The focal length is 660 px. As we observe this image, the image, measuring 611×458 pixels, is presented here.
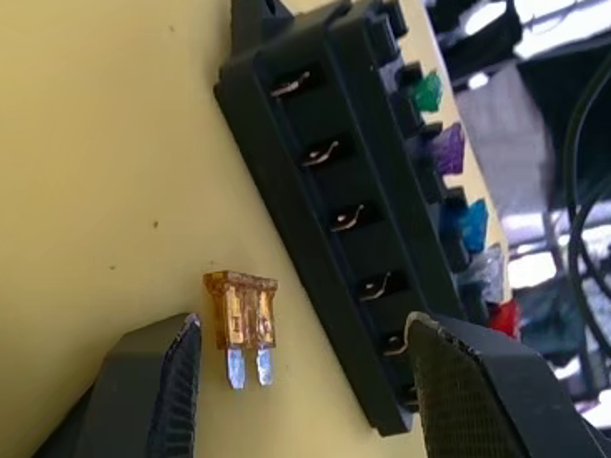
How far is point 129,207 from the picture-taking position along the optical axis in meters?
0.098

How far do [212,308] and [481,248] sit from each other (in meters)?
0.081

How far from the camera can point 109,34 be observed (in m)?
0.105

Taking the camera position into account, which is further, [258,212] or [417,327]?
[258,212]

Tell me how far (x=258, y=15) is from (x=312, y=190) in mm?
38

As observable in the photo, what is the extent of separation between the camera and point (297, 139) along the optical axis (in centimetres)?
13.9

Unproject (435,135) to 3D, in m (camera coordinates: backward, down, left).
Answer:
(-0.150, -0.020, -0.028)

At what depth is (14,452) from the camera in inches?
2.68

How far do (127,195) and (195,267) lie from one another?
0.019 metres

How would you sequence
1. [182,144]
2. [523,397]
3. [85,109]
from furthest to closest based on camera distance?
[182,144] > [85,109] > [523,397]

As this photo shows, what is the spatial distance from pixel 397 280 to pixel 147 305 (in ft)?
0.232

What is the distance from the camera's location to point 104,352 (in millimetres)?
85

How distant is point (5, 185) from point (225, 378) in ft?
0.158

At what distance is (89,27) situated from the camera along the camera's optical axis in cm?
10.1

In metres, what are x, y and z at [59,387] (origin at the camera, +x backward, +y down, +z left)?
(-0.076, 0.019, 0.030)

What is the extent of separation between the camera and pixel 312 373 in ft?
0.483

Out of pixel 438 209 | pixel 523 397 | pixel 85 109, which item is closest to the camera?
pixel 523 397

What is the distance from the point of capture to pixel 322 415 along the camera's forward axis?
14.5cm

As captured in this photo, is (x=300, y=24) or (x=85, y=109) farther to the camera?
(x=300, y=24)

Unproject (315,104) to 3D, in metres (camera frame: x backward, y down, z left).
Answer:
(-0.132, -0.024, -0.002)

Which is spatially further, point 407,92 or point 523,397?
point 407,92

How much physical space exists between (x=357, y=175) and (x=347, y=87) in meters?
0.020

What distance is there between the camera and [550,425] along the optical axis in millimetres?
66
